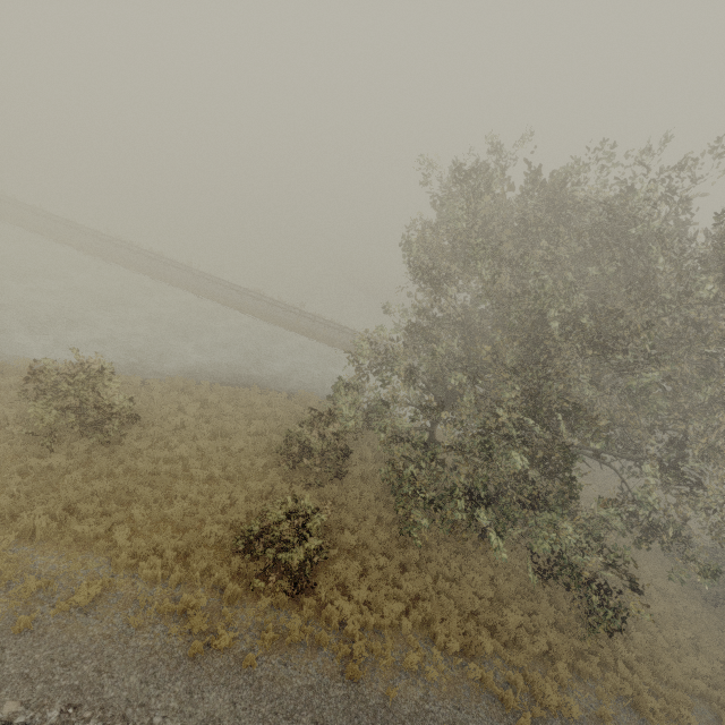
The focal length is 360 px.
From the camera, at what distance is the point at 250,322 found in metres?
31.1

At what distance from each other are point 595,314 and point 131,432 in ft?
53.8

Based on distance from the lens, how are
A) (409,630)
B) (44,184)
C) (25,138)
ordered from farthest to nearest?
(25,138), (44,184), (409,630)

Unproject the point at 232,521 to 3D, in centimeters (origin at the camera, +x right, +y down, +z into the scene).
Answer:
(-450, 553, 1259)

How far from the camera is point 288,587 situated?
11.0 meters

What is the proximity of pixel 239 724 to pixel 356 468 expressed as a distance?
10070 millimetres

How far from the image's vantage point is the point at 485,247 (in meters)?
11.1

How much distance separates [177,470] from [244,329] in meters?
17.4

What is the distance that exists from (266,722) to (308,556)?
424 centimetres

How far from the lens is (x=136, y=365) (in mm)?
19000

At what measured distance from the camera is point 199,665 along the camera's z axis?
8656 millimetres

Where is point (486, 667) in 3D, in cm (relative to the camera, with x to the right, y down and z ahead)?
(388, 956, 1135)

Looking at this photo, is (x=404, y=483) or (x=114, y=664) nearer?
(x=114, y=664)

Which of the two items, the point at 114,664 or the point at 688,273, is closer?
the point at 114,664

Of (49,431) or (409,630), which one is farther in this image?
(49,431)

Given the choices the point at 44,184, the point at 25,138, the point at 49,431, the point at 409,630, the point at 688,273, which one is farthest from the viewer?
the point at 25,138

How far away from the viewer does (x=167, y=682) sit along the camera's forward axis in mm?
8156

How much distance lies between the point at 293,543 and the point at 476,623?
24.7ft

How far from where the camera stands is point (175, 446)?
1472cm

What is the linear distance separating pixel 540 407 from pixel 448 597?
794cm

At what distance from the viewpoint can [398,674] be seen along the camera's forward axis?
400 inches

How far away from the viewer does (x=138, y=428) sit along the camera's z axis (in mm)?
14312
